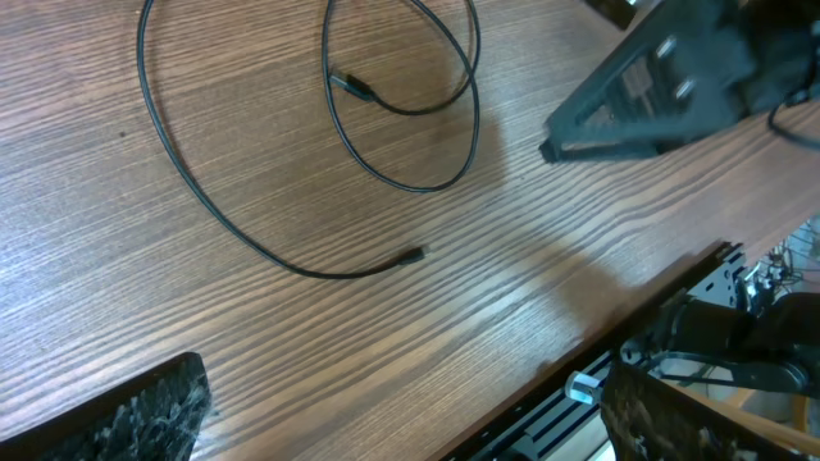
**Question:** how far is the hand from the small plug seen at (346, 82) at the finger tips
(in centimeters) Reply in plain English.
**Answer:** Right now, the small plug seen at (346, 82) is 25.4 cm from the gripper tips.

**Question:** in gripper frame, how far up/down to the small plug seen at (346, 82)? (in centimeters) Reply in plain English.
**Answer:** The up/down move of the end effector in its own frame that lines it up with the small plug seen at (346, 82) is 3.7 cm up.

